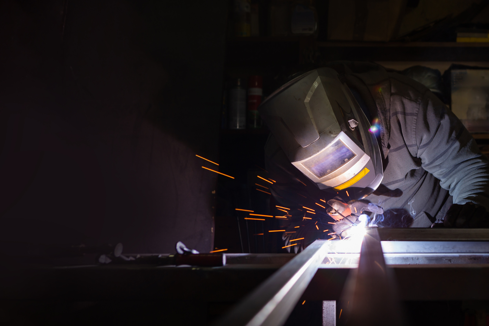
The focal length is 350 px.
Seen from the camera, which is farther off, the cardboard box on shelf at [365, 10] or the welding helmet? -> the cardboard box on shelf
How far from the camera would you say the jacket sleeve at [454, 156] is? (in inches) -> 39.2 in
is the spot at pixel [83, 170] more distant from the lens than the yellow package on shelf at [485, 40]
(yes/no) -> no
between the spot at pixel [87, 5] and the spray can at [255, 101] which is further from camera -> the spray can at [255, 101]
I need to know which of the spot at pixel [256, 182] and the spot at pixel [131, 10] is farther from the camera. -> the spot at pixel [256, 182]
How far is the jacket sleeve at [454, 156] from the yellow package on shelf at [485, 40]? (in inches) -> 30.2 in
